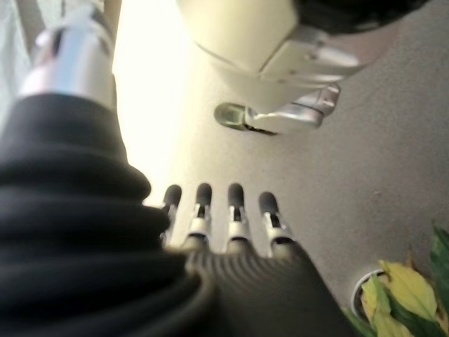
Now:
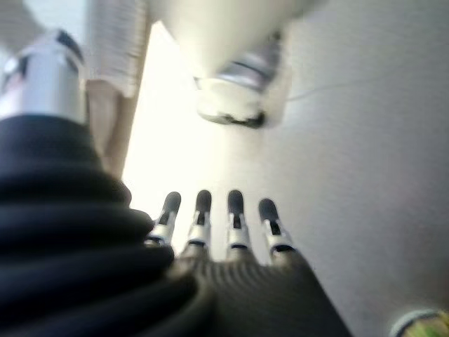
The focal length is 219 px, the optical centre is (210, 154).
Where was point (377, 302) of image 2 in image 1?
[339, 265]
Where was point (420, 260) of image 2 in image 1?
[373, 225]
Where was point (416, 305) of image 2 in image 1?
[374, 268]
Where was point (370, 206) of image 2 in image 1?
[324, 180]
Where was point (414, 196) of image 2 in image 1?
[361, 168]
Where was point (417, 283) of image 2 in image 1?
[373, 246]
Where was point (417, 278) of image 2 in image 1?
[372, 241]
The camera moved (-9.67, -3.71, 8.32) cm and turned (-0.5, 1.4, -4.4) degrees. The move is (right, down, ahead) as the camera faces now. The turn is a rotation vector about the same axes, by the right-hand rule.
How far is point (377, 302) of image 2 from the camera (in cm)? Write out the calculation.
Match in image 1: (339, 265)
Lens distortion: too large to triangulate
Depth by eye ~ 56.8 cm
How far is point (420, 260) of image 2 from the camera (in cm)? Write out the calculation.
Match in image 1: (373, 225)
Lens distortion: too large to triangulate
Depth by eye ~ 55.4 cm
